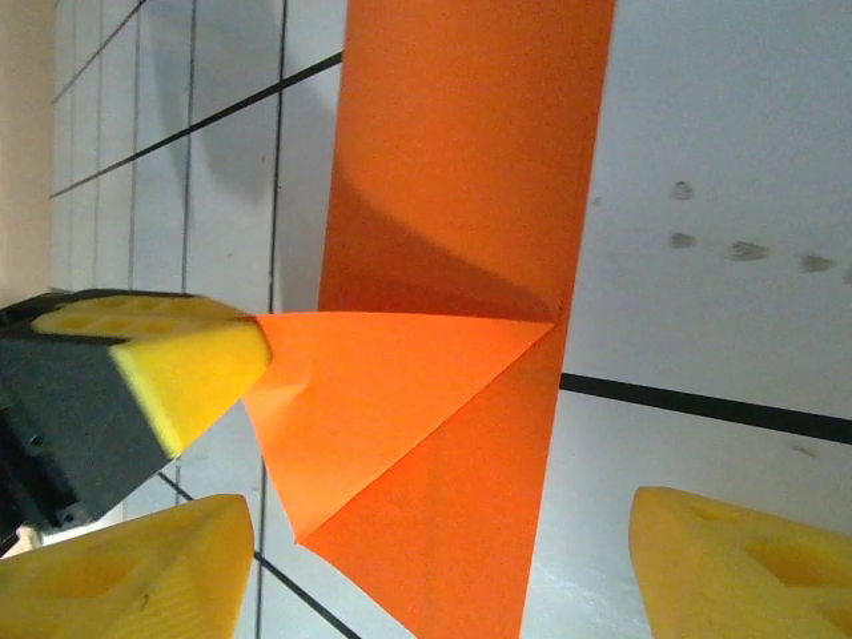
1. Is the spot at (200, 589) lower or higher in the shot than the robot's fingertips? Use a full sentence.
The spot at (200, 589) is lower in the shot.
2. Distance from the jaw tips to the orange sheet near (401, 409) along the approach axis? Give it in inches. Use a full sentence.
The forward offset of the orange sheet near (401, 409) from the gripper's fingertips along the gripper's axis is 2.4in.
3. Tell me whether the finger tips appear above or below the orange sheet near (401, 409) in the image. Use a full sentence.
The finger tips appear below the orange sheet near (401, 409) in the image.
